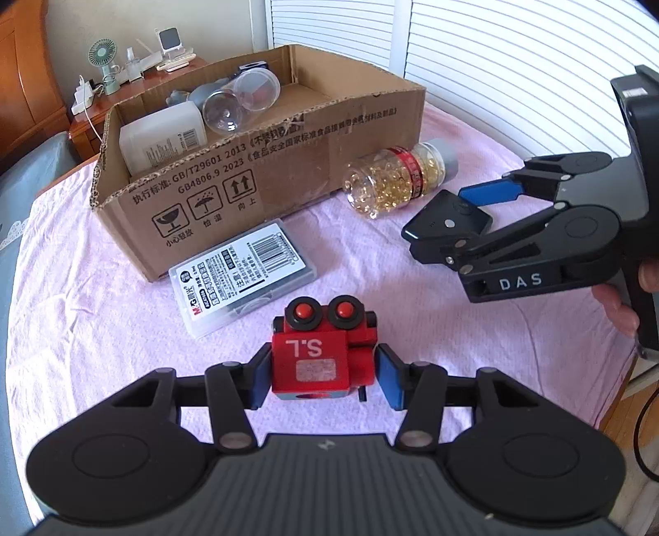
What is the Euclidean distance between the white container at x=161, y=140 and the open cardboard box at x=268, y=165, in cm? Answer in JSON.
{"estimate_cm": 13.9}

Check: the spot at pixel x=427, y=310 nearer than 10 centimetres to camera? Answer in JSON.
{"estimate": false}

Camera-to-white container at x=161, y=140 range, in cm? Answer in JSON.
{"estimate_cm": 23.6}

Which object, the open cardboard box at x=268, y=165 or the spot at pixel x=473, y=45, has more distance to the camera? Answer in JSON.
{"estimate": "spot at pixel x=473, y=45"}

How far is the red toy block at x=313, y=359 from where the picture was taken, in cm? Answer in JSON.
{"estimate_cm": 13.4}

